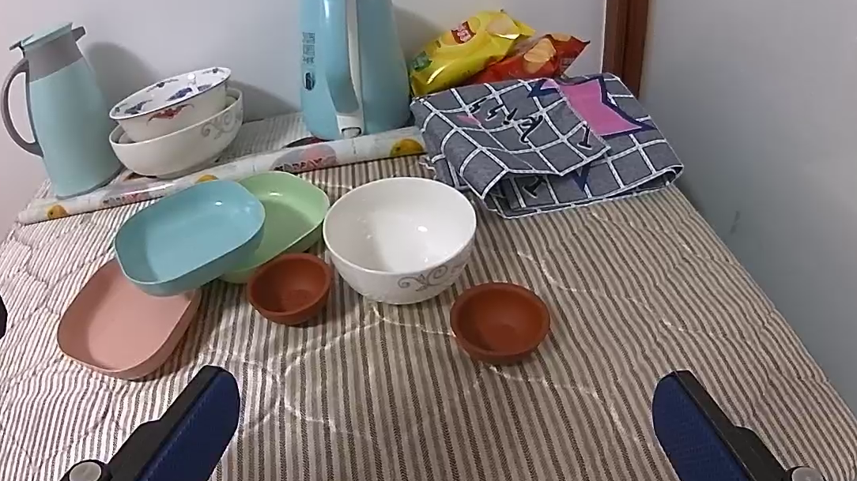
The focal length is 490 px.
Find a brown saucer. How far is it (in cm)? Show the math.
Location: (500, 323)
Edge pixels: (451, 323), (549, 323)
Apparent size = 549 − 451 = 98 px
Physical size ≈ 7.2 cm
Distance from the camera = focal length × physical size ÷ apparent size = 490 × 7.2 ÷ 98 = 36.0 cm
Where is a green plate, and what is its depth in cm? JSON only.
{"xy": [294, 205], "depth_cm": 49.9}
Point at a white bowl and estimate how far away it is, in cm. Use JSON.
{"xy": [399, 238], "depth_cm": 43.0}
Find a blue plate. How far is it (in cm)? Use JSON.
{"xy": [206, 227], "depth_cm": 43.1}
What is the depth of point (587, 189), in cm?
50.3
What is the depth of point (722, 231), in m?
0.603
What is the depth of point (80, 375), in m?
0.329
